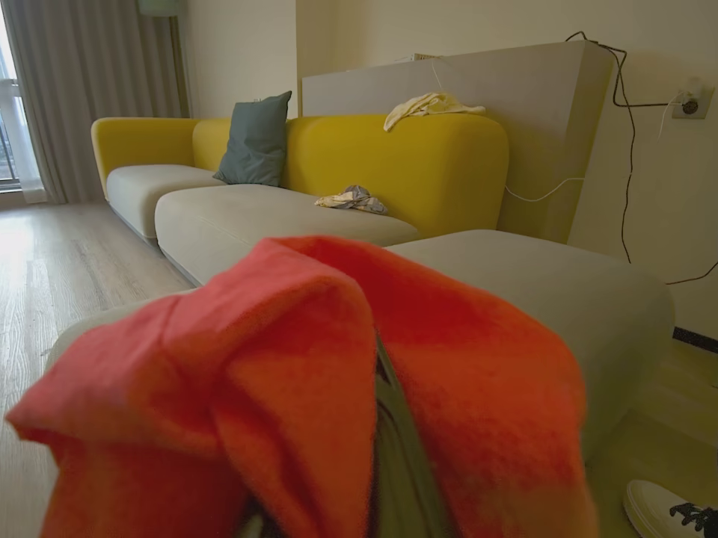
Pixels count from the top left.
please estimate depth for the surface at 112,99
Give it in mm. 3054 mm
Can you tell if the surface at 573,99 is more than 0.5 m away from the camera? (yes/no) Yes
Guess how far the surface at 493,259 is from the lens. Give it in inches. 31.0 in
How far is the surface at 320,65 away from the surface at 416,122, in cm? 126.7 cm
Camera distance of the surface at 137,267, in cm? 165.8 cm
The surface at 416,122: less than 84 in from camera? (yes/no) Yes
